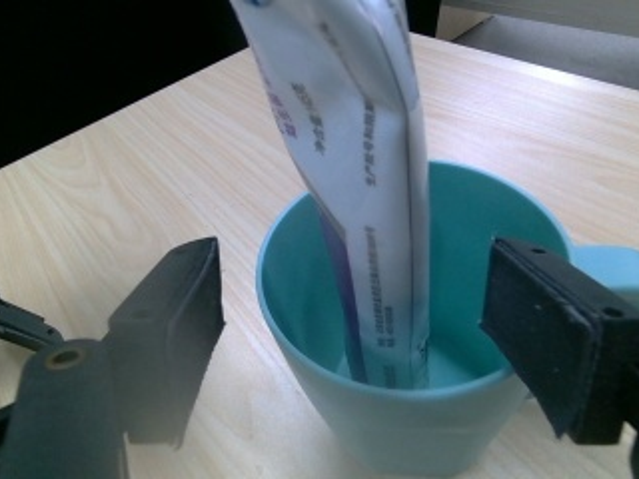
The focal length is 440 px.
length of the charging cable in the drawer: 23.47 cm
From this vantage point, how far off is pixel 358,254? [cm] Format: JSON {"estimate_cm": 9.4}
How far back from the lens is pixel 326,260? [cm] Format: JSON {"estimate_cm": 16.4}
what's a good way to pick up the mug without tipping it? grip it by the handle and keep it upright
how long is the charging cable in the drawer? 23.47 cm
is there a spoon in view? no, there isn't
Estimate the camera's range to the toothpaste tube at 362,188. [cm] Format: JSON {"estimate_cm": 8.1}
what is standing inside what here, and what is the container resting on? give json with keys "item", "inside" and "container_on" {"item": "white packet with printed text", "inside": "teal cup", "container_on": "wooden table"}
